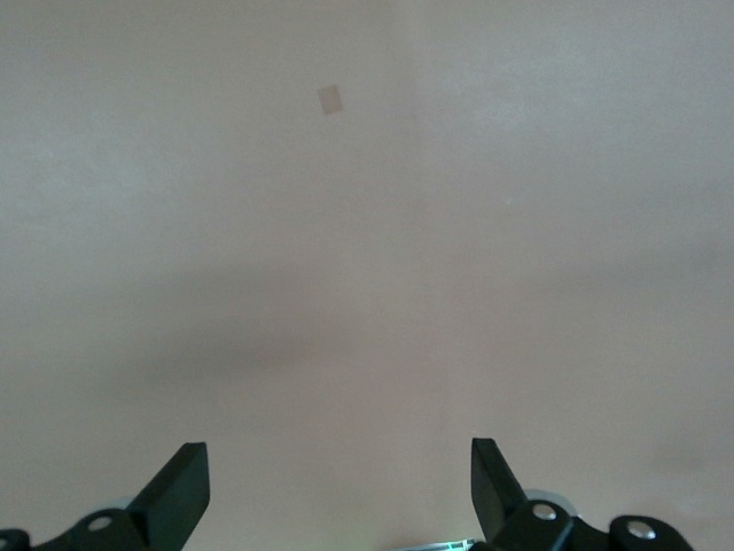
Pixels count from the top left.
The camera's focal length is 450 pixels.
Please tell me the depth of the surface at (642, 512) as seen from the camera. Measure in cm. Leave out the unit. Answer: 65.3
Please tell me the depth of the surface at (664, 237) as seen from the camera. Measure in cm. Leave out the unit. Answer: 55.4
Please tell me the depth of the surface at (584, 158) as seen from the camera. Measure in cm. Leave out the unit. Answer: 53.0
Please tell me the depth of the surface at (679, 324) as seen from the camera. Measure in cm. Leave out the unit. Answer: 58.3
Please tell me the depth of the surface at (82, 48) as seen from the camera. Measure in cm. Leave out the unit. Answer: 49.3
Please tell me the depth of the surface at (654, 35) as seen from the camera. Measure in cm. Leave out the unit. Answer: 49.8
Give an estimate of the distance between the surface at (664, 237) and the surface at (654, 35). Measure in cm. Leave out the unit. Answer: 23.5
